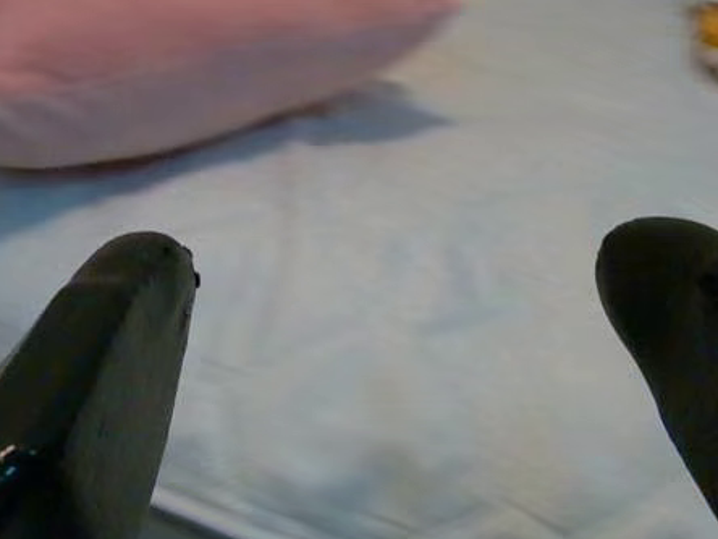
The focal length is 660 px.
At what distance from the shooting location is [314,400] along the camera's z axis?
1.047 ft

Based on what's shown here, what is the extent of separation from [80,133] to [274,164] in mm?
130

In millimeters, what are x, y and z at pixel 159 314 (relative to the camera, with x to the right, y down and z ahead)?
(-26, 6, 87)

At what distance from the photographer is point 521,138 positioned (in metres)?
0.523

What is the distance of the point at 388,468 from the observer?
11.78 inches

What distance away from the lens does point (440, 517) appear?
0.948ft

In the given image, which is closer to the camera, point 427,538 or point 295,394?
point 427,538

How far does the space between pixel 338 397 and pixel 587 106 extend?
15.79 inches

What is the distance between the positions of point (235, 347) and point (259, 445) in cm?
5.5

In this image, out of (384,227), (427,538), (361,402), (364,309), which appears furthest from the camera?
(384,227)

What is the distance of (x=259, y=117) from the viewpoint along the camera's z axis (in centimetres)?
46.4

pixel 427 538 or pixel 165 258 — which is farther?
pixel 427 538

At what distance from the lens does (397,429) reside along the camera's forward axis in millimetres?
310

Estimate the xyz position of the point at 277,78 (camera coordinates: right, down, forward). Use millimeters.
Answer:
(-55, -127, 433)

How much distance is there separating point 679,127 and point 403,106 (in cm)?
24.2

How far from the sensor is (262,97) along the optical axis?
0.440m

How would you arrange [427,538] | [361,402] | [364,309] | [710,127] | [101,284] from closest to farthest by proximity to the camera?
[101,284]
[427,538]
[361,402]
[364,309]
[710,127]

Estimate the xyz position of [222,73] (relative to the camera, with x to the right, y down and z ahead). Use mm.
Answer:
(-87, -123, 408)

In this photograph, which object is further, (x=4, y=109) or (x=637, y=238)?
(x=4, y=109)

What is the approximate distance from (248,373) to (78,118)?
180 mm

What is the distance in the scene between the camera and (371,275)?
1.248 feet

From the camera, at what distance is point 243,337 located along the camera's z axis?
1.128ft

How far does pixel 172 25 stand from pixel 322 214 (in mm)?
147
